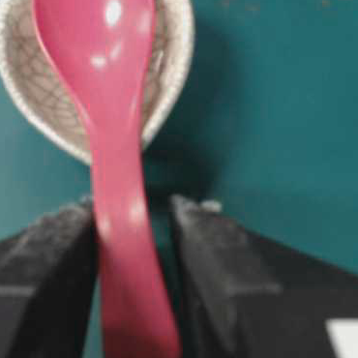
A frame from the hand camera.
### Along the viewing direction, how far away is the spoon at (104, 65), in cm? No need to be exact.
Close to 20 cm.

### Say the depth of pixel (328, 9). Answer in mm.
The depth is 235 mm.

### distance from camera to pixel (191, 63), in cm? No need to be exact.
It's roughly 22 cm from the lens.

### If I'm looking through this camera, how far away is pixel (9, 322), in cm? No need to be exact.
The camera is 9 cm from pixel (9, 322).

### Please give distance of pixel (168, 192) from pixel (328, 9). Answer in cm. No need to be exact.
Estimated: 10 cm.

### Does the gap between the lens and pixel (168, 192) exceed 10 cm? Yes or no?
yes

